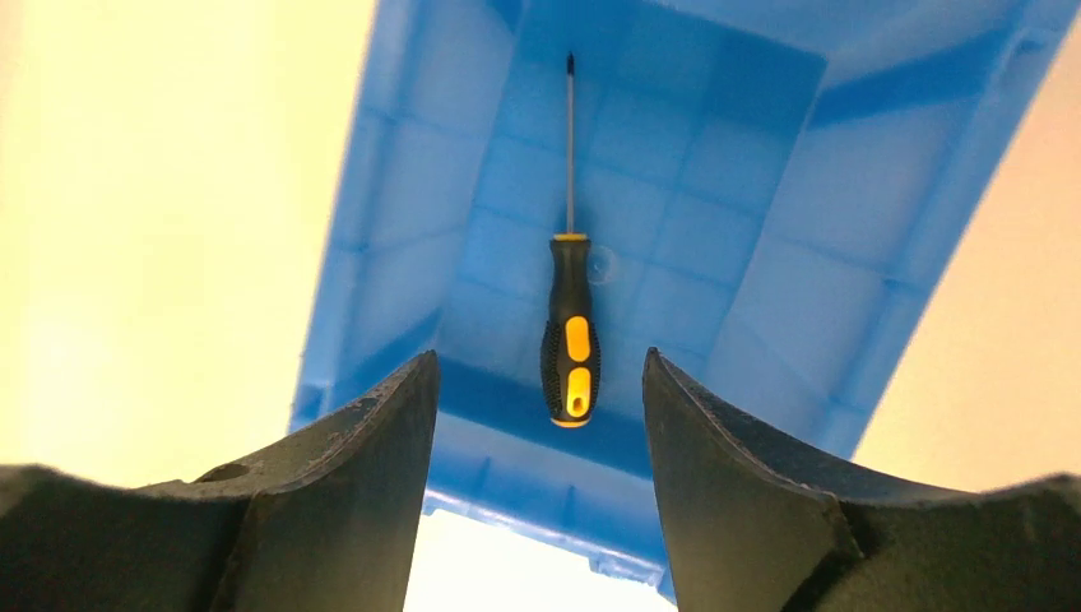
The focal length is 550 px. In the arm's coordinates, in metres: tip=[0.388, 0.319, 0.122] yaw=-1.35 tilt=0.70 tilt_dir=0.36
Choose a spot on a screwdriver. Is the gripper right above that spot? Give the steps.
Screwdriver: pixel (569, 347)
Spot straight below the gripper: (565, 305)
Error right in the image: about 0.002 m
Error up in the image: about -0.018 m
Image right, in the arm's axes = (cos(yaw), sin(yaw)) = (cos(-1.35), sin(-1.35)) = (0.219, -0.976)
Image up, in the arm's axes = (-sin(yaw), cos(yaw)) = (0.976, 0.219)
Move = error right * image right + error up * image up = 0.002 * (0.219, -0.976) + (-0.018) * (0.976, 0.219) = (-0.017, -0.006) m
Goal = tip + move = (0.388, 0.319) + (-0.017, -0.006) = (0.371, 0.313) m
Length of the move = sqrt((-0.017)^2 + (-0.006)^2) = 0.018 m
Lined up (within 0.02 m)? 0.018 < 0.02, so yes
